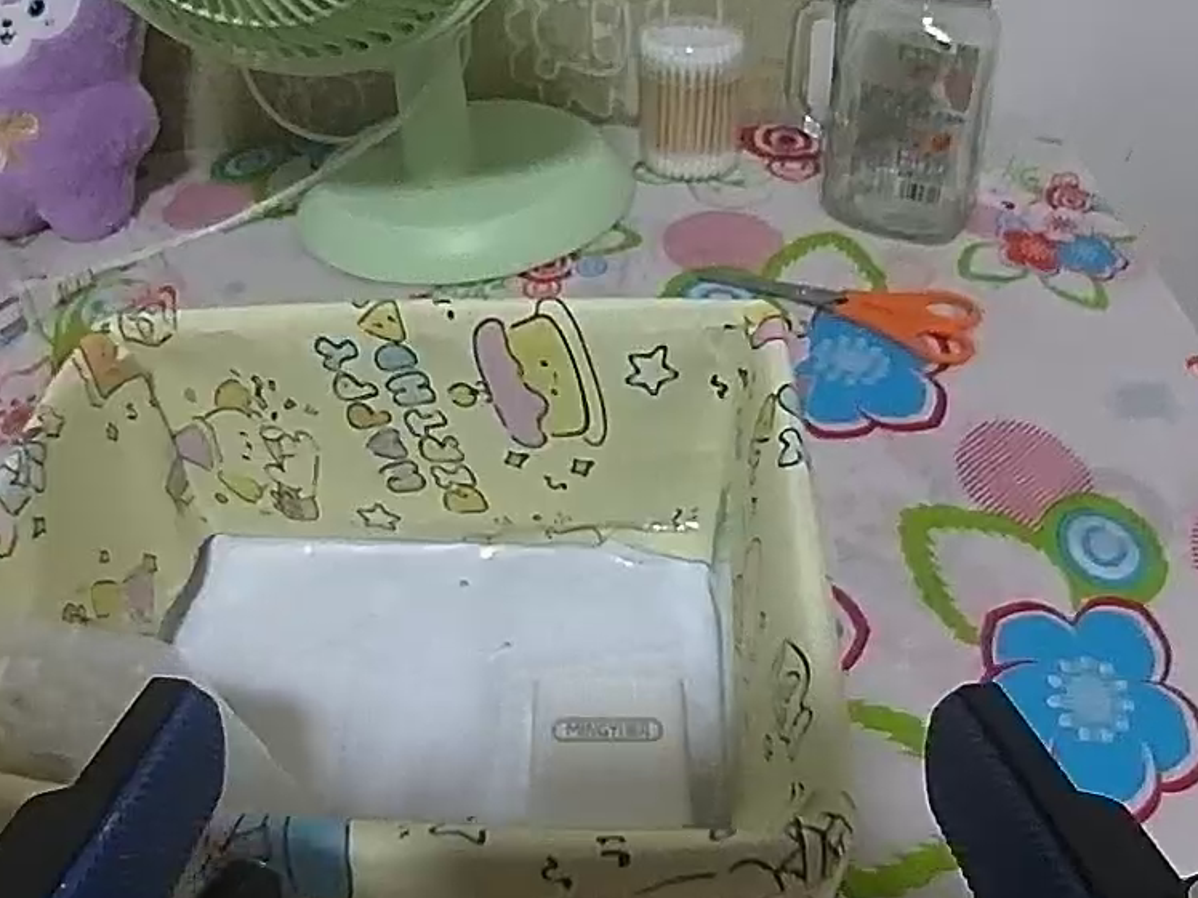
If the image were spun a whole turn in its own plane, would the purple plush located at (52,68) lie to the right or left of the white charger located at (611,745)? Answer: left
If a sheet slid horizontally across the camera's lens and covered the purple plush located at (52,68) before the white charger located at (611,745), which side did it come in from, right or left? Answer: left
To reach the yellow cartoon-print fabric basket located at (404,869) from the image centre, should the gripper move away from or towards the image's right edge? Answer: away from
